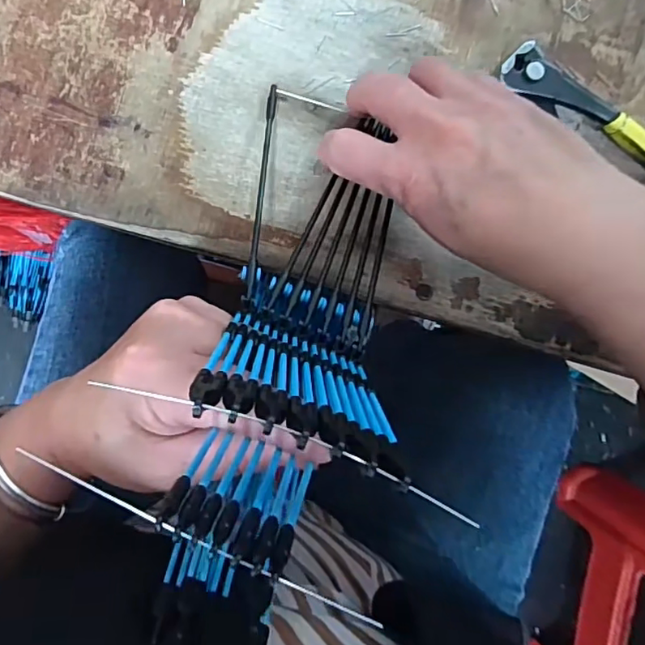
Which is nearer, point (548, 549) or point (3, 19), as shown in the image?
point (3, 19)

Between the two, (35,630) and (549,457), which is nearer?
(35,630)

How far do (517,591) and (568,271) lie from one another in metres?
0.33

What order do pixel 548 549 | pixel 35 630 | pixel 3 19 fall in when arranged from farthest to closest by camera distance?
pixel 548 549
pixel 3 19
pixel 35 630

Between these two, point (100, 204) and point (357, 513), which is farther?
point (357, 513)

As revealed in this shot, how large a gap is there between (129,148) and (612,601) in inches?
43.66

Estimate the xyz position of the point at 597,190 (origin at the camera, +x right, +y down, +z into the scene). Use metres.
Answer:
(0.098, -0.050, 0.204)

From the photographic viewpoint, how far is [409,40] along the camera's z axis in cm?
27.3

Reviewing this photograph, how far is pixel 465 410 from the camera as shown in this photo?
0.43 metres

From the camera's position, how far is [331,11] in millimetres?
264

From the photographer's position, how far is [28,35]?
23.4 centimetres

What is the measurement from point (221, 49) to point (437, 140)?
5.03 inches

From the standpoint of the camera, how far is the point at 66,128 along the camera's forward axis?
0.24m

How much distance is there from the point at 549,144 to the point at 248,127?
0.14 metres

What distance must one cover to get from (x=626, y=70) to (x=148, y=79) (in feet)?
0.85

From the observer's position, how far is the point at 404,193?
0.22 m

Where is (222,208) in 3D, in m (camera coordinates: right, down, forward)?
(-0.052, -0.059, 0.262)

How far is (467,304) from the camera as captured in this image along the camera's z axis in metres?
0.29

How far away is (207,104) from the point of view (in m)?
0.26

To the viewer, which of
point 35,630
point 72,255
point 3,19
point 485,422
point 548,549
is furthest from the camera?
point 548,549

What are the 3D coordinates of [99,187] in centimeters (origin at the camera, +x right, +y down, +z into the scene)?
(-11.3, -6.9, 24.8)

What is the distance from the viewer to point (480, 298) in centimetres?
29.2
